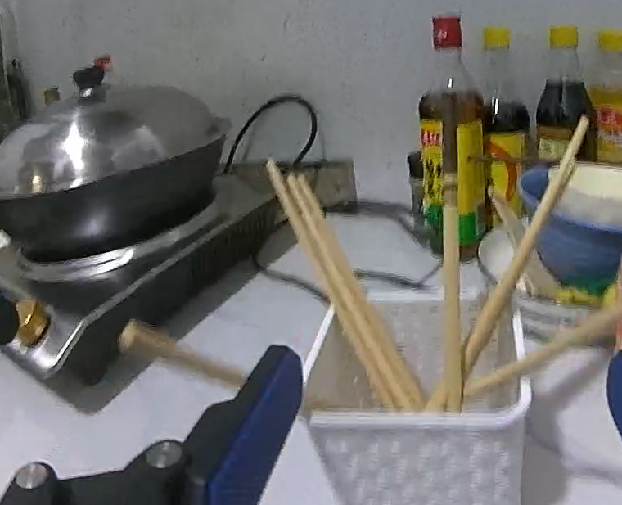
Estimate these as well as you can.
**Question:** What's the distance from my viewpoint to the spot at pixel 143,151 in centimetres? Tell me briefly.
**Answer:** Its depth is about 49.0 centimetres.

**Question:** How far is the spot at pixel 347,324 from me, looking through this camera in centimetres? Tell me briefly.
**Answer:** Maybe 26.7 centimetres.

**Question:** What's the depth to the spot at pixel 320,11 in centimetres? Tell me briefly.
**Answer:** 62.2 centimetres or so.

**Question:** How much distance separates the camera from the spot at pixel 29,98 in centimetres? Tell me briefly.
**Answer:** 106.7 centimetres or so.

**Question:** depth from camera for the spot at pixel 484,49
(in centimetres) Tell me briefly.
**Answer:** Close to 48.6 centimetres.

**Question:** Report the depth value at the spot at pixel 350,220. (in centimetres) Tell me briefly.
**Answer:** 69.7 centimetres, roughly.

